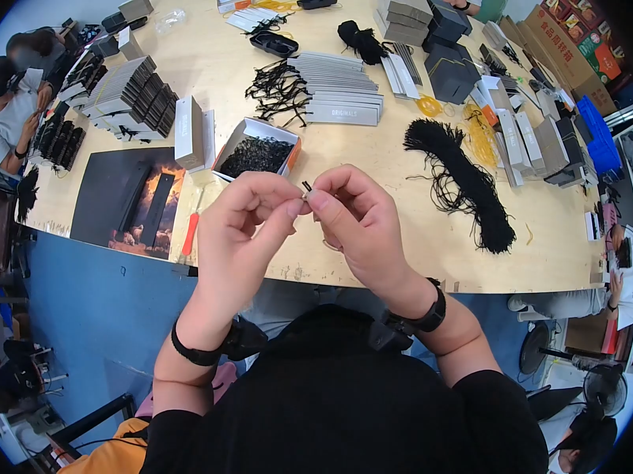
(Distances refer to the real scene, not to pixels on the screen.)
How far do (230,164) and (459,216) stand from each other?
397 millimetres

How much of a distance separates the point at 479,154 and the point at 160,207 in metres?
0.61

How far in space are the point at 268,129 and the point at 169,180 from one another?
0.617 feet

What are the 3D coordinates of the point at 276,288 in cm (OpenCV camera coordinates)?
(-8.2, 10.7, 49.3)

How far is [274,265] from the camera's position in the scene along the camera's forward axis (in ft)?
1.13

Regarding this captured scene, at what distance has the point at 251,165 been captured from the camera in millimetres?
359

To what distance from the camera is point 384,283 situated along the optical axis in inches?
7.69

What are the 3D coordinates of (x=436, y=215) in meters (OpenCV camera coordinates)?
(0.202, -0.036, 0.374)

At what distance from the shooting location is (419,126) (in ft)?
1.28

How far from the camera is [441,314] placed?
23.5 centimetres

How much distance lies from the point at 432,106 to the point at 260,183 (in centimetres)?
43.6

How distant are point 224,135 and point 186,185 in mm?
106

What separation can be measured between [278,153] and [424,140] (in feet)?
0.86

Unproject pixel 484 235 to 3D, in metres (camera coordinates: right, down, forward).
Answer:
(0.314, -0.002, 0.375)

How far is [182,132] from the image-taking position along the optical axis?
0.31 metres

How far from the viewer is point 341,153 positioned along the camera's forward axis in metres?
0.38

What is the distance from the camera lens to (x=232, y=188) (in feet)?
0.52

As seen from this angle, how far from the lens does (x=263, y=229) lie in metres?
0.17
